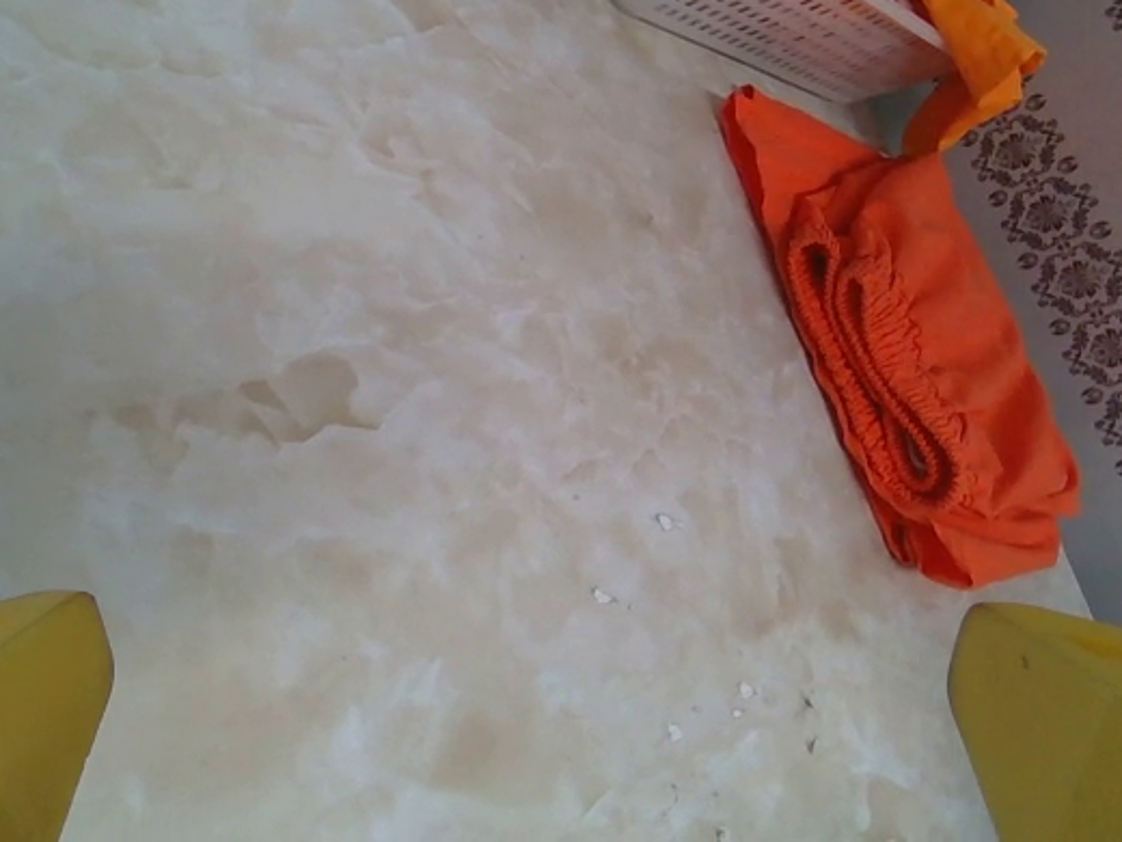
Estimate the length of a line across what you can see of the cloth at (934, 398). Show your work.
True size ≈ 30.6 cm
Endpoints: (820, 125), (1009, 574)
Size in the image = √((1009 − 820)² + (574 − 125)²) = 487 px
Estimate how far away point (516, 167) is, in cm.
37.1
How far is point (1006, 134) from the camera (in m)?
0.71
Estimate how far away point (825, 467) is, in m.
0.44
